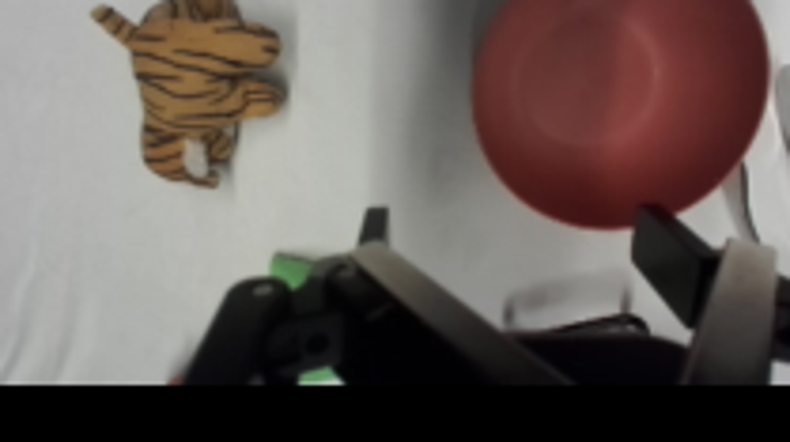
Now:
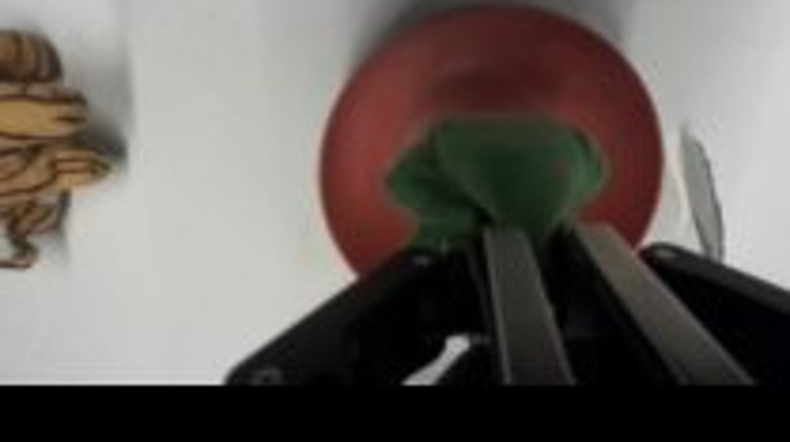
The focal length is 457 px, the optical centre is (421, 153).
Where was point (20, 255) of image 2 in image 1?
[211, 175]
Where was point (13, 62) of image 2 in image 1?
[215, 12]
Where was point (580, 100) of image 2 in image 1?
[683, 29]
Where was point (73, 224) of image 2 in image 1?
[240, 158]
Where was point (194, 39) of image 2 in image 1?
out of view
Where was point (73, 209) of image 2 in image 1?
[241, 144]
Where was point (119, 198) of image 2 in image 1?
[279, 134]
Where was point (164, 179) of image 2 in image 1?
[318, 116]
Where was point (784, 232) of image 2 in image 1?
out of view
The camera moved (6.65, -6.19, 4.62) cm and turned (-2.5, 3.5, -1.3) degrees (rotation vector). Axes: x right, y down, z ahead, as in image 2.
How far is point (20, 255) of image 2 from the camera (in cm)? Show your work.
In image 1: (211, 175)
Lens distortion: small
Without the rotation = (211, 175) rotated by (2.5, -3.5, 1.3) degrees = (176, 150)
Disparity in x = 176 - 20 = 156 px
Pixels from centre = 176 - 421 = -245 px
Depth = (focal length · move right - pixels from centre · move ahead) / disparity = (457 · 6.65 - (-245) · 4.62) / 156 = (3039.05 - (-1131.9)) / 156 = 4170.95 / 156 = 26.7 cm
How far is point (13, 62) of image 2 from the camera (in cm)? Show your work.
In image 1: (215, 12)
Lens distortion: small
Without the rotation = (215, 12) rotated by (2.5, -3.5, 1.3) degrees = (181, -20)
Disparity in x = 181 - 13 = 168 px
Pixels from centre = 181 - 421 = -240 px
Depth = (focal length · move right - pixels from centre · move ahead) / disparity = (457 · 6.65 - (-240) · 4.62) / 168 = (3039.05 - (-1108.8)) / 168 = 4147.85 / 168 = 24.7 cm
